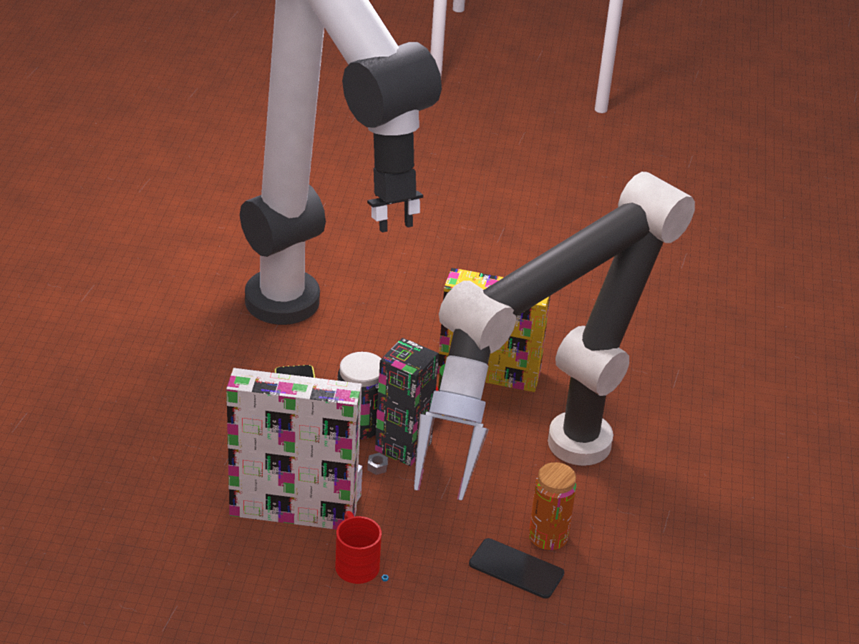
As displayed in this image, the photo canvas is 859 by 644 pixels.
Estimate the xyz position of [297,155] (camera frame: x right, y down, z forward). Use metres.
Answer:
(-0.228, -0.287, 2.887)

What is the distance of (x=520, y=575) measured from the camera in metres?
2.64

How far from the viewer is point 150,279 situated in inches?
125.51

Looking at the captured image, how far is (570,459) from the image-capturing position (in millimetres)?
2846

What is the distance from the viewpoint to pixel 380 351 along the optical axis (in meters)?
3.06

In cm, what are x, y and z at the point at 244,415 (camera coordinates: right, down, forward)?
(-28.5, 14.4, 257.2)

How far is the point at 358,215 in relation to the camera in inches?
133.56

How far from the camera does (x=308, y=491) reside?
2.66 m

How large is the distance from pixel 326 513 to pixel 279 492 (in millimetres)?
83

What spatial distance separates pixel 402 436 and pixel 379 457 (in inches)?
2.39

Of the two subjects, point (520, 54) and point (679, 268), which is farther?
point (520, 54)

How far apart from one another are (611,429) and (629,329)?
326mm

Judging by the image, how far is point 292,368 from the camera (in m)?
3.00

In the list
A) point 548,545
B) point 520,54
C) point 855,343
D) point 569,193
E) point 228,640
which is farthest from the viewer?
point 520,54

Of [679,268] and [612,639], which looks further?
[679,268]

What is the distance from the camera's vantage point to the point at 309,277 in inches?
124.58

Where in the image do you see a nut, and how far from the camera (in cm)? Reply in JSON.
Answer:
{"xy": [377, 467], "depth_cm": 279.9}

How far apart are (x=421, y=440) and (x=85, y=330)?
77.4 cm
